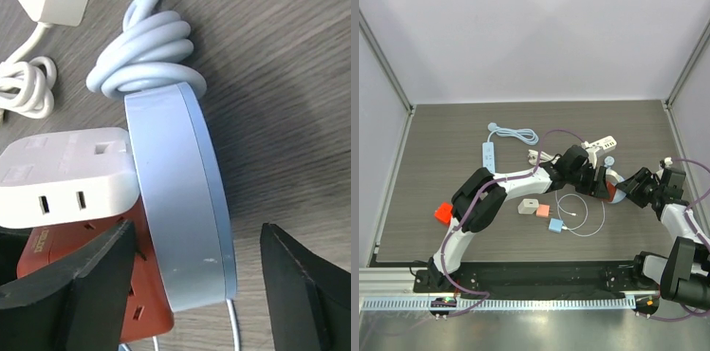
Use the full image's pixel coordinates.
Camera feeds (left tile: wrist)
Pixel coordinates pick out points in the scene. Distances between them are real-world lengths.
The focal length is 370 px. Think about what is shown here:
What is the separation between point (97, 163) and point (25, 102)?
0.19 m

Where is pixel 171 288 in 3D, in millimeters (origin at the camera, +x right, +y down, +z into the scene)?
(-1, 40, 133)

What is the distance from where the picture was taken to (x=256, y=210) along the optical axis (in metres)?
0.20

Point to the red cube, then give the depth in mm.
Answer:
[150, 314], 156 mm

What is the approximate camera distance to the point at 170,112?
0.457 feet

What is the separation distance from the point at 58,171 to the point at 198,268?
0.06 meters

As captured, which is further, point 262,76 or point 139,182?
point 262,76

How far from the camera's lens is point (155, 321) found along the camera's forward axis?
0.16 meters

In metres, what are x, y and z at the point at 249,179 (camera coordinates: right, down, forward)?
(0.040, 0.002, 0.195)

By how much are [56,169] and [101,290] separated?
0.194ft

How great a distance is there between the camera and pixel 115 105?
26.4cm

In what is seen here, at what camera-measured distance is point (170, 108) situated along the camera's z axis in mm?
141

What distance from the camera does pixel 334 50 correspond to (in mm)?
151

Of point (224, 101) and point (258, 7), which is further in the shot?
point (224, 101)

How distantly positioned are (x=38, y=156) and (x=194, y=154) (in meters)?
0.07

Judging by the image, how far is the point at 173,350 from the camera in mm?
280

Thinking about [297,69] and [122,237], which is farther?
[297,69]

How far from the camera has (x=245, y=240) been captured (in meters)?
0.21
